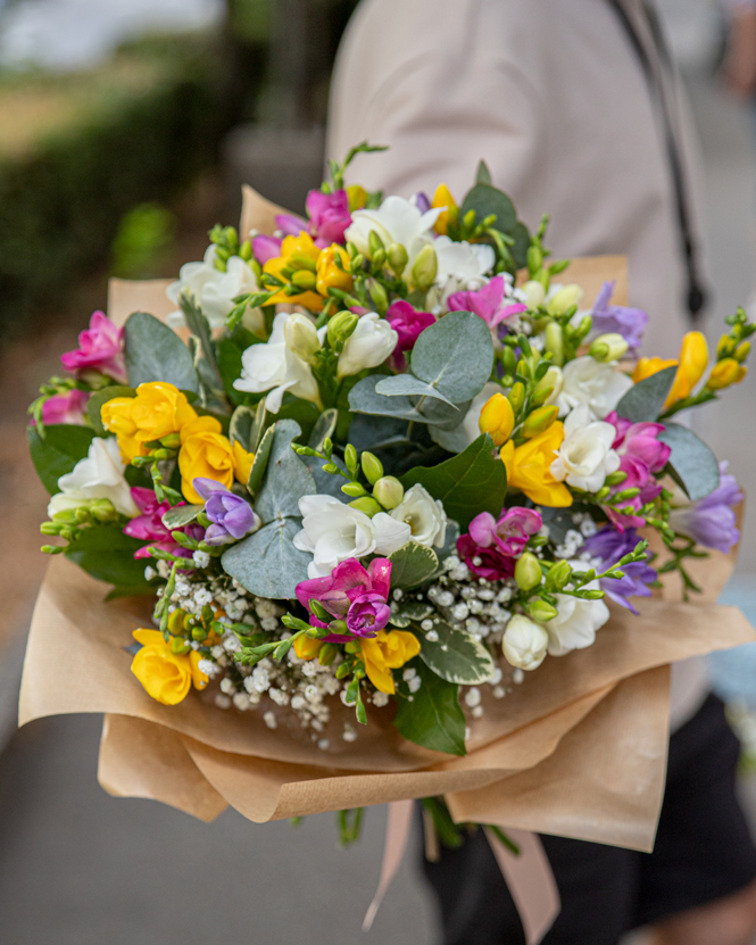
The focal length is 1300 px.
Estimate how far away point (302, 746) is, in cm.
69.7
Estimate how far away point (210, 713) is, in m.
0.686
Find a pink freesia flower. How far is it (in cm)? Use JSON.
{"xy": [637, 465], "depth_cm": 64.0}
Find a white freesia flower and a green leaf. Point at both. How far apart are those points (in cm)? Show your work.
White freesia flower: at (343, 533), depth ≈ 60.1 cm
Green leaf: at (465, 482), depth ≈ 62.4 cm
Gap in the image plane ≈ 6.2 cm
Depth gap = 62.4 − 60.1 = 2.3 cm
Straight-line distance = √(gap in the image plane² + depth gap²) = √(6.2² + 2.3²) = 6.6 cm
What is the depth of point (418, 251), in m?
0.678
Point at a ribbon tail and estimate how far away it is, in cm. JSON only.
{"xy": [391, 853], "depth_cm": 83.4}
